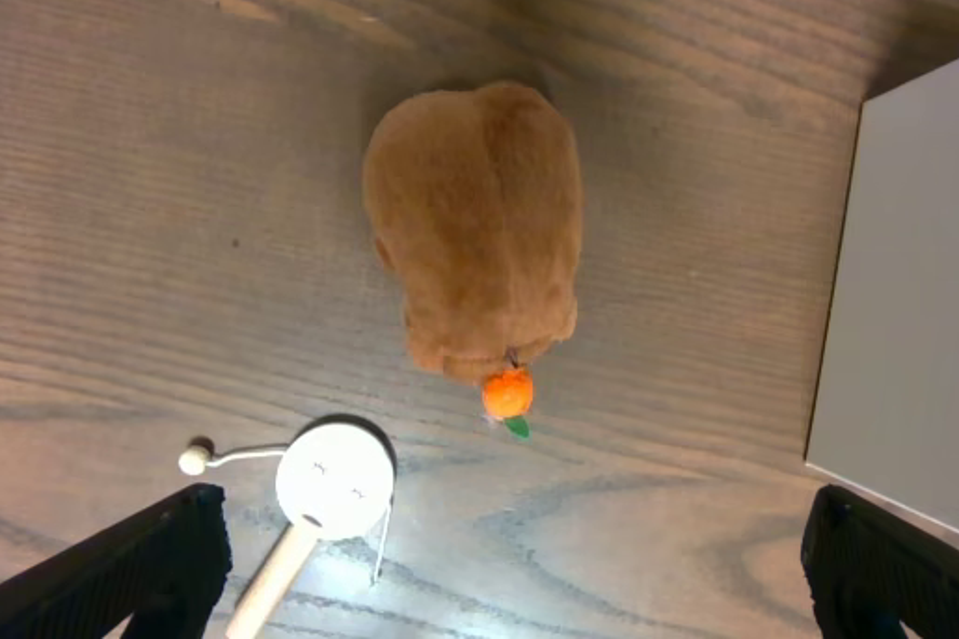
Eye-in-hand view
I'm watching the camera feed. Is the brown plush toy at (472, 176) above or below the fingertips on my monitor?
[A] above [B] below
[A]

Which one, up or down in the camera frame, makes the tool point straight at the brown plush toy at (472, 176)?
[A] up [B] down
[A]

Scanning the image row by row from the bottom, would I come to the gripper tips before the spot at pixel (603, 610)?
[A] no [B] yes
[A]

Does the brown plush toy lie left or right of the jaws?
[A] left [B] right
[A]

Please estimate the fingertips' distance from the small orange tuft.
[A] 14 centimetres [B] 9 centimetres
[A]

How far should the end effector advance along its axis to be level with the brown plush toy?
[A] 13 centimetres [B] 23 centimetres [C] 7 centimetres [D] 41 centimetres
[A]

